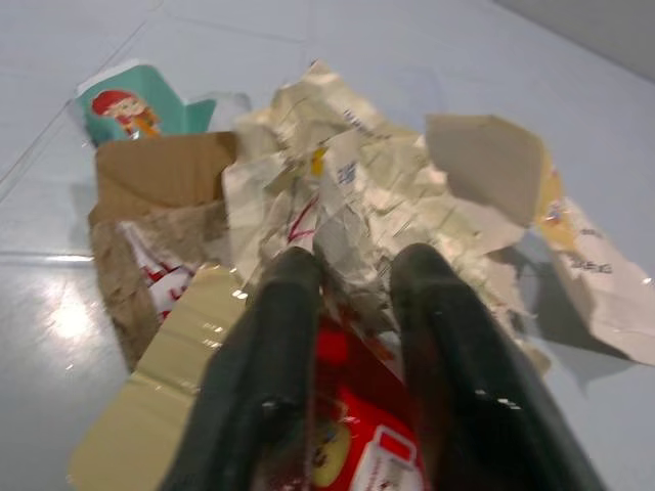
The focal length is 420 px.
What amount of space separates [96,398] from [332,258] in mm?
82

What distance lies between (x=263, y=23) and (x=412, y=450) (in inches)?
12.82

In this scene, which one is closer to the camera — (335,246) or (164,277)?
(335,246)

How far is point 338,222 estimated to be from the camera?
0.108 m

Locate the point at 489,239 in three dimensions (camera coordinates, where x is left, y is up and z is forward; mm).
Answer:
(-72, 0, 186)

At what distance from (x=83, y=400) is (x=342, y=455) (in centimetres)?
7.6

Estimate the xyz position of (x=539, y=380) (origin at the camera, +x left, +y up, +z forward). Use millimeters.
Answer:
(-33, -22, 65)

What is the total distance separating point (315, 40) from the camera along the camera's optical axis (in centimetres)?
33.4

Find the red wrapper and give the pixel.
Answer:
(348,440)

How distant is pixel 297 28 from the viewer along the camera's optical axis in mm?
340

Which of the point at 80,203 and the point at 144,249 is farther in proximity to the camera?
the point at 80,203

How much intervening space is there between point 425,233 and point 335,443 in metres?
0.073

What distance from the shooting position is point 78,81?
0.223m

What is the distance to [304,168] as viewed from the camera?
0.491ft

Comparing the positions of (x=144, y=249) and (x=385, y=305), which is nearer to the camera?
(x=385, y=305)

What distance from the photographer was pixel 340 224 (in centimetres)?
10.8

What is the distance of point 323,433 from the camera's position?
10.8cm

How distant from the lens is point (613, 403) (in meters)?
0.168
